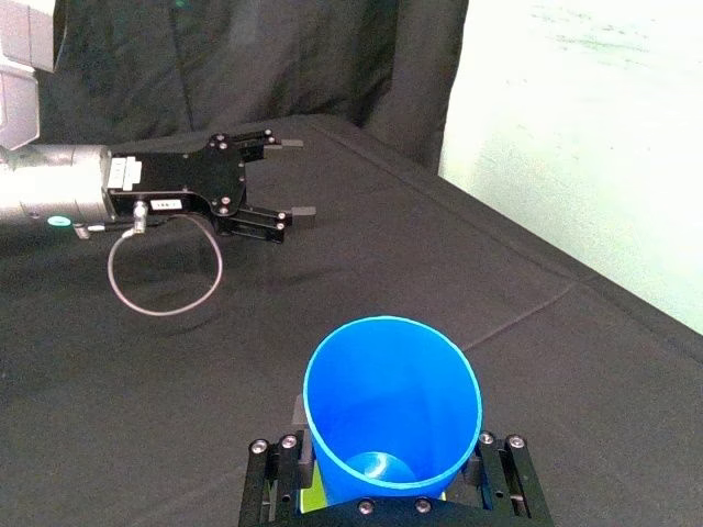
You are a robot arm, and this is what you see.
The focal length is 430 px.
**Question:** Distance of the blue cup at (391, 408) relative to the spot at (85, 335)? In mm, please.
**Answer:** 304 millimeters.

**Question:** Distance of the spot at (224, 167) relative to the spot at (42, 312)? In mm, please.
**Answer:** 220 millimeters.

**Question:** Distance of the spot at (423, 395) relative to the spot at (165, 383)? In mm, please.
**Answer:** 233 millimeters.

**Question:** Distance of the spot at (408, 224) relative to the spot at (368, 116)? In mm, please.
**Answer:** 436 millimeters.

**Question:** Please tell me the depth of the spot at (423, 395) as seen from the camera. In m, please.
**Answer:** 0.179 meters.

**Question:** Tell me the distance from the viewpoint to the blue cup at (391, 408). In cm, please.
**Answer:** 18.9 centimeters.

